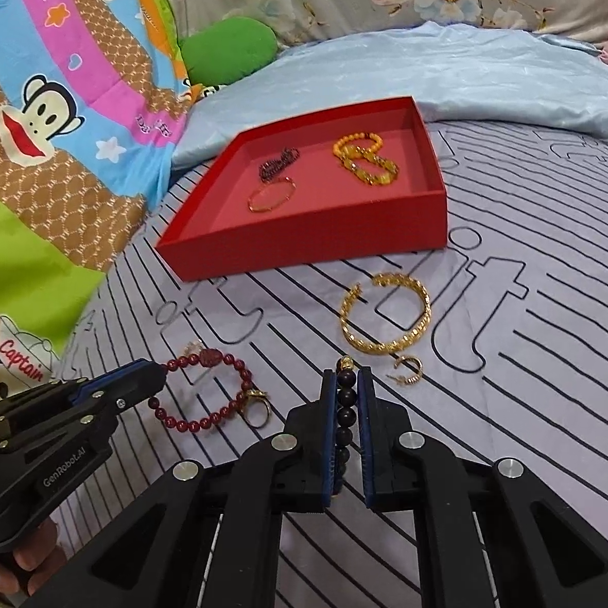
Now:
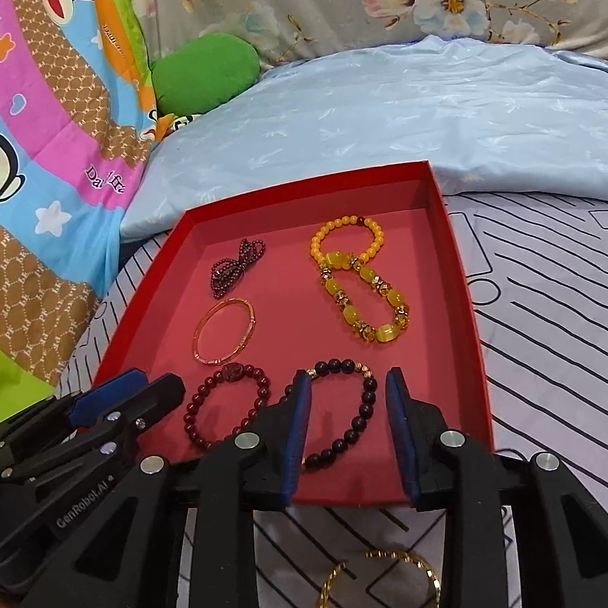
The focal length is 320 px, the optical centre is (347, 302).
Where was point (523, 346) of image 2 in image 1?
[472, 185]
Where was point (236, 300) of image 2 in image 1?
[280, 179]
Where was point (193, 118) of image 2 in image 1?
[220, 87]
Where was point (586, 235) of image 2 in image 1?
[527, 141]
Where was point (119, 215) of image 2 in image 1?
[170, 149]
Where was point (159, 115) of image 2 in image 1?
[191, 84]
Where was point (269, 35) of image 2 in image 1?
[286, 19]
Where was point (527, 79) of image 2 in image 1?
[506, 55]
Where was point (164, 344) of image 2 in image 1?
[222, 211]
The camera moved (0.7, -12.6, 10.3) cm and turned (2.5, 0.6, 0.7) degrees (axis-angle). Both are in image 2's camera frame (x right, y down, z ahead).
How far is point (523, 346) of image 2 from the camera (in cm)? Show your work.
Same point in image 1: (472, 185)
Lens distortion: too large to triangulate
Estimated depth: about 17.1 cm
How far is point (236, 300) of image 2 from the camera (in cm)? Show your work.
Same point in image 1: (280, 179)
Lens distortion: too large to triangulate
Estimated depth: about 25.1 cm
